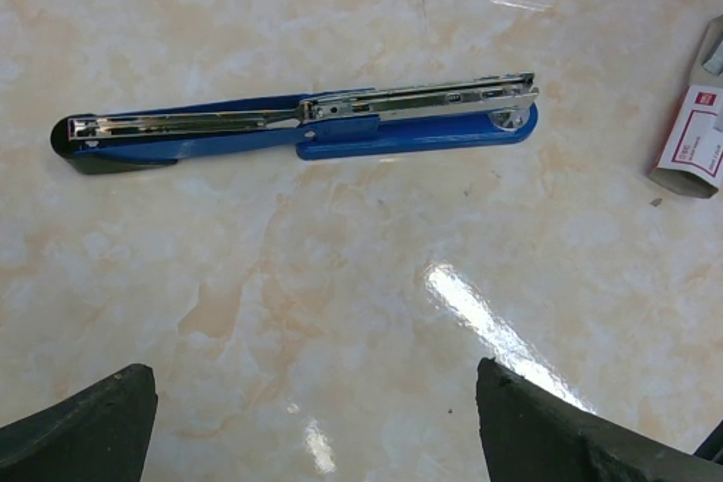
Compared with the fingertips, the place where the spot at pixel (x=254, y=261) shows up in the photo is higher.
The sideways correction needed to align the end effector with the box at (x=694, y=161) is 9 inches to the right.
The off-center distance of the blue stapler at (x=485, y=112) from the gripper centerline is 4 inches to the right.
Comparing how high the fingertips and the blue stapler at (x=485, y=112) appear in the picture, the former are lower.
